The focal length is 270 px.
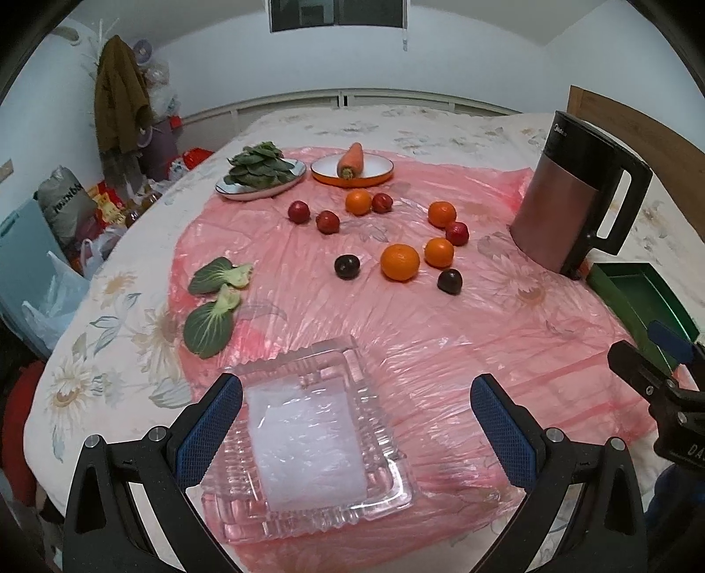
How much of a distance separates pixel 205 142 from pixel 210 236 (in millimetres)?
1976

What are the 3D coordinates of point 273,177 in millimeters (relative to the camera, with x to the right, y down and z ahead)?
(-146, -220, 446)

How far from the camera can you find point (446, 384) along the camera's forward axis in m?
0.205

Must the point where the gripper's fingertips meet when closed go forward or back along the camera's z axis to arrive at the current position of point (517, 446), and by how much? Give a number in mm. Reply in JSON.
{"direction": "back", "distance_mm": 67}

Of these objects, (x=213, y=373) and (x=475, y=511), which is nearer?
(x=475, y=511)

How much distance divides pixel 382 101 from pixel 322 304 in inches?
75.65

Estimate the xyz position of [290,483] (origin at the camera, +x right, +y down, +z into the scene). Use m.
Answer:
(-0.047, 0.138, 0.163)

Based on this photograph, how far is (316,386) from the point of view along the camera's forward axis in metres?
0.217

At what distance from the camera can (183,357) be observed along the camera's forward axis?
229mm

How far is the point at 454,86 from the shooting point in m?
1.420

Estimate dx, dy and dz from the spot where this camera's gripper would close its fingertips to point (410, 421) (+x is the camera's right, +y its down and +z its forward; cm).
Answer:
(4.3, 6.0, 5.8)

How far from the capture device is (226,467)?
16.5 centimetres

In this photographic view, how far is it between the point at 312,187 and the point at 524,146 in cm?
89.6

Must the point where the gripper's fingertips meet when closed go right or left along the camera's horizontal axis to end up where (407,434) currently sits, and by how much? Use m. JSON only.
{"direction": "right", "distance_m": 0.041}

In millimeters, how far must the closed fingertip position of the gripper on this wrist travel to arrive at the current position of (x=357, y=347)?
111

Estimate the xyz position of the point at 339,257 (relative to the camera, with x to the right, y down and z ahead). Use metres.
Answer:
(-0.016, -0.045, 0.303)

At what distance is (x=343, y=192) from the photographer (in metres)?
0.444

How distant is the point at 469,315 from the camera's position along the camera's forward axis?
0.257m

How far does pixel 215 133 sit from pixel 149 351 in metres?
2.087

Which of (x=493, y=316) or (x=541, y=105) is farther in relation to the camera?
(x=541, y=105)

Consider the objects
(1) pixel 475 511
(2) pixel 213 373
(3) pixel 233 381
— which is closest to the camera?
(3) pixel 233 381

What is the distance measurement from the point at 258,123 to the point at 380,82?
1.037 m

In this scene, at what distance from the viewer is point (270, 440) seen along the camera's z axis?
7.37 inches

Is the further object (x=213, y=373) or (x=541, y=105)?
(x=541, y=105)

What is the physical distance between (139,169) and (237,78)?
938 millimetres

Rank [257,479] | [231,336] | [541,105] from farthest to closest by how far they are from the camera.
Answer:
[541,105]
[231,336]
[257,479]

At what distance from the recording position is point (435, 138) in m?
0.752
